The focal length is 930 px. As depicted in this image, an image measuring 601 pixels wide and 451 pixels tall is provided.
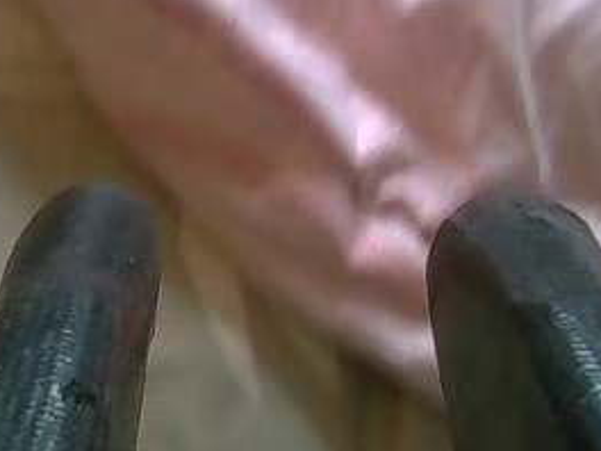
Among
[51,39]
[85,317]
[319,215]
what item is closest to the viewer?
[85,317]

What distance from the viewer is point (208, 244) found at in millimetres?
233

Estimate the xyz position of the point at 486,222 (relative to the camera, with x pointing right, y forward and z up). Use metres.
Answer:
(0.018, 0.094, 0.000)

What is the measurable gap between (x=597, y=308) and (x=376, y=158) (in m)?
0.15

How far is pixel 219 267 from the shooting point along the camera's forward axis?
23.2 centimetres

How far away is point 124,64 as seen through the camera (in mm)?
226

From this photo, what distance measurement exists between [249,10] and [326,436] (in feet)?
0.34

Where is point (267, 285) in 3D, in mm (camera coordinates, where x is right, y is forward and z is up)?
(-9, 225, -15)

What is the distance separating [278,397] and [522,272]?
15.0 cm

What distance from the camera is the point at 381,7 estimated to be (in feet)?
0.76

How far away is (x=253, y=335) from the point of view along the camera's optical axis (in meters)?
0.23

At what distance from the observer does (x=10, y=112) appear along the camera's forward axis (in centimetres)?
25.4

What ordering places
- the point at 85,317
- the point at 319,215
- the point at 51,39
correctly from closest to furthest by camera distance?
the point at 85,317
the point at 319,215
the point at 51,39

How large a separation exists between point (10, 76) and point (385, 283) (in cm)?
12.7

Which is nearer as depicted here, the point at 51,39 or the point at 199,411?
the point at 199,411

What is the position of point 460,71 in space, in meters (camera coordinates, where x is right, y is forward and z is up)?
(0.038, 0.224, 0.037)

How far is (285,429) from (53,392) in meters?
0.17

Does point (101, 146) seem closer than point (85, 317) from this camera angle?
No

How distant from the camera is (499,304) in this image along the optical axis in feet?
0.26

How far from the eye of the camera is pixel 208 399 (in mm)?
221

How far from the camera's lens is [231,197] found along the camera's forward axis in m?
0.22

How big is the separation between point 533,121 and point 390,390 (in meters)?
0.07

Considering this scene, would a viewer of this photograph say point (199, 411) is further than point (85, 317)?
Yes
